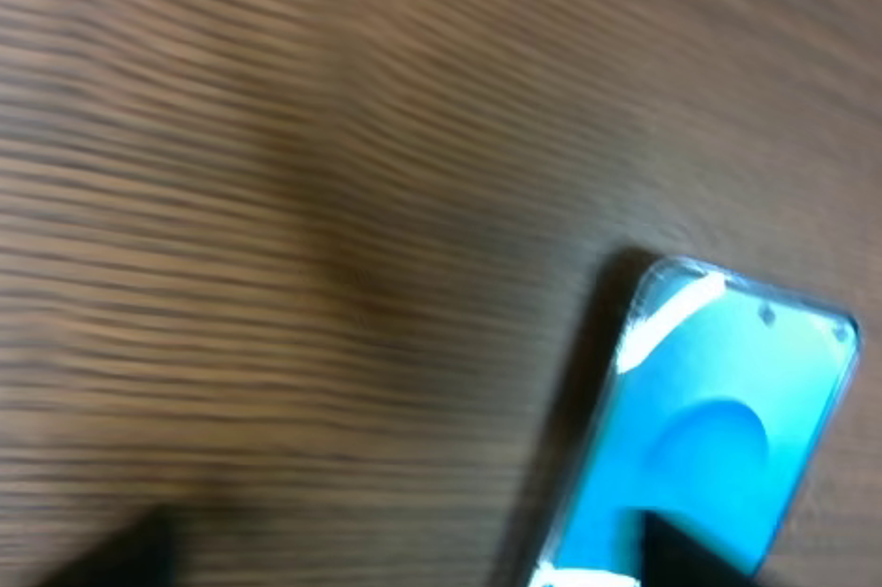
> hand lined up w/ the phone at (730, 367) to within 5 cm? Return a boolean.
false
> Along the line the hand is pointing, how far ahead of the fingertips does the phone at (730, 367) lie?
~1.8 in
